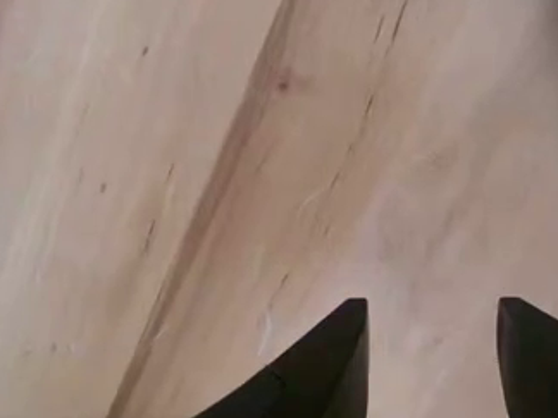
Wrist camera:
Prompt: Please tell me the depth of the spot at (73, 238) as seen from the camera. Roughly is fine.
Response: Looks like 18 cm.

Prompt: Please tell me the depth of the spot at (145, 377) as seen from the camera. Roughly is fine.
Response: Looks like 19 cm.

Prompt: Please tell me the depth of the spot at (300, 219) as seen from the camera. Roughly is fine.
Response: Looks like 17 cm.

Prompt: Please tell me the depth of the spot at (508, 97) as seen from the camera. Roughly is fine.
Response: Looks like 15 cm.

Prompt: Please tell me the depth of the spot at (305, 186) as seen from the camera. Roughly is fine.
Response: Looks like 17 cm.

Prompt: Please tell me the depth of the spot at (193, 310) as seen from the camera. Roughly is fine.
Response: Looks like 18 cm.

